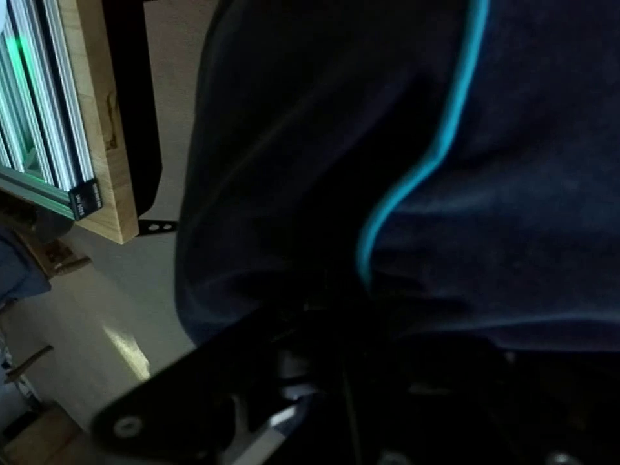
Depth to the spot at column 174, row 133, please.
Roughly 1.47 m.
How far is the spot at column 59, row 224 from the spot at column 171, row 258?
Roughly 1.26 m.
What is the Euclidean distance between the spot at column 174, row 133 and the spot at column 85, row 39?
Roughly 1.07 m.
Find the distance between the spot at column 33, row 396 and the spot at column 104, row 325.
Roughly 1.89 m.
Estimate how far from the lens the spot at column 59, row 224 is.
Roughly 0.57 m.
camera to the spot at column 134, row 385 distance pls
Roughly 2.54 m.
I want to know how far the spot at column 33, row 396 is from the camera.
Roughly 3.62 m.
